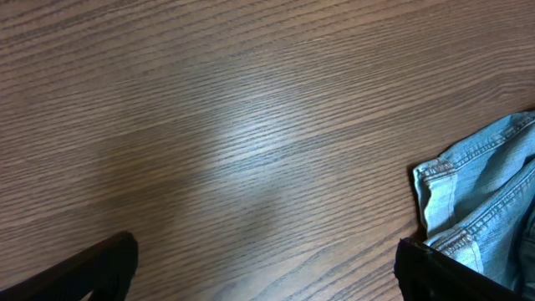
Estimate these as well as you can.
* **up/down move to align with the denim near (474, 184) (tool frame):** 6.8 centimeters down
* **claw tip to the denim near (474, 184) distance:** 25.3 centimeters
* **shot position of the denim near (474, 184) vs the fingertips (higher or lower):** higher
